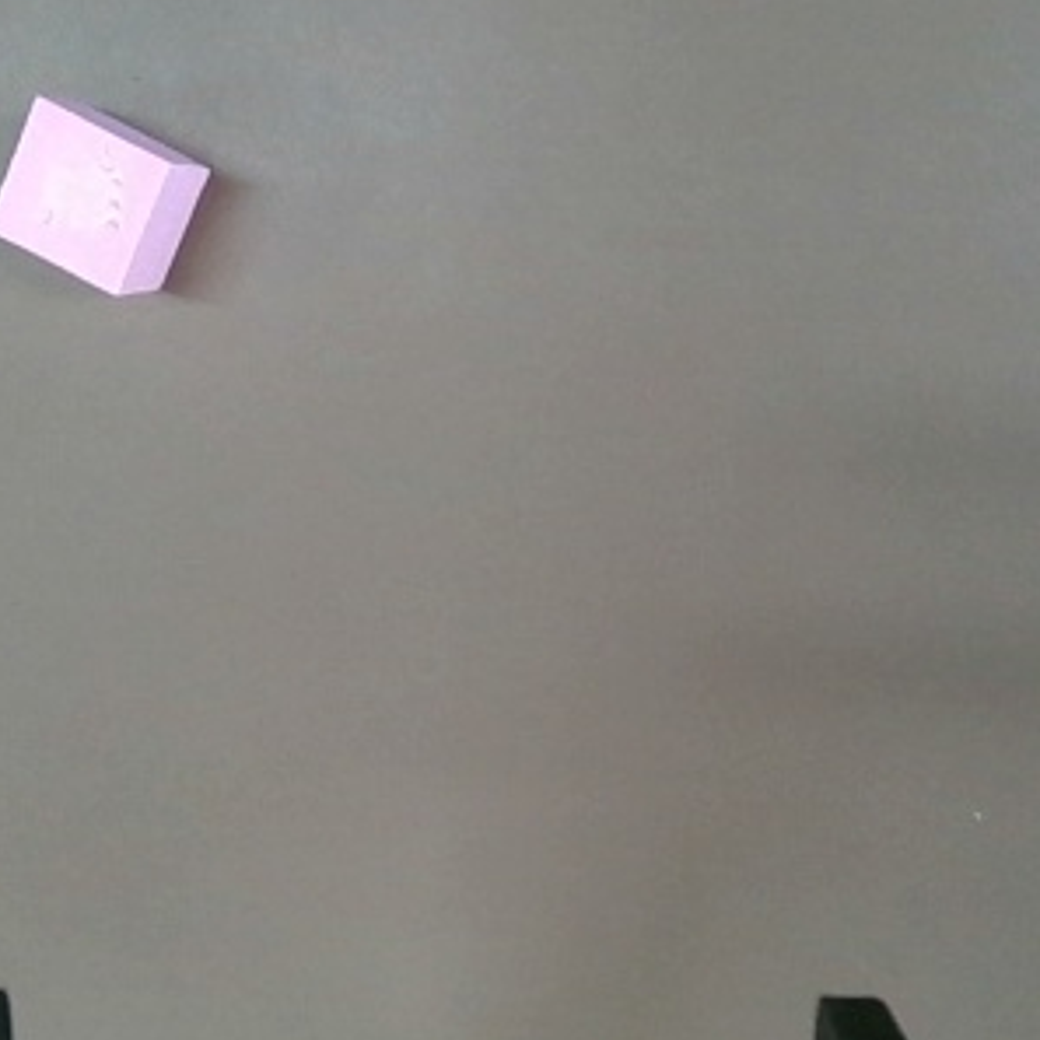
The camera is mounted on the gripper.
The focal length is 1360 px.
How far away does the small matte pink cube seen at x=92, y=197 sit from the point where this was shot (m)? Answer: Approximately 0.558 metres.
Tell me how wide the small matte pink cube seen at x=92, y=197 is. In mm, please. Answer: Approximately 73 millimetres.
